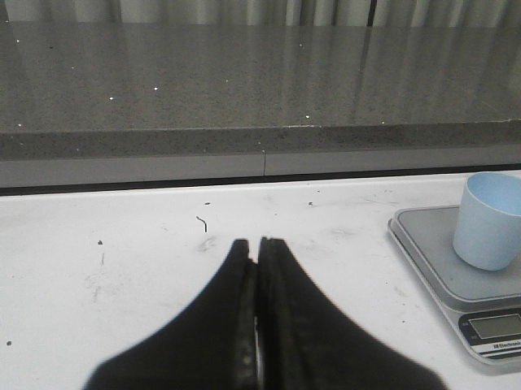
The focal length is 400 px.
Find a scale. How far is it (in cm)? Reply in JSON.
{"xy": [478, 300], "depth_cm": 38.7}
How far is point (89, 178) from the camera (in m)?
0.563
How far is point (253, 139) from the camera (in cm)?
56.2
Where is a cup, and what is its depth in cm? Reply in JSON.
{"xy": [487, 236], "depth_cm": 39.0}
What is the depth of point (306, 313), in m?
0.077
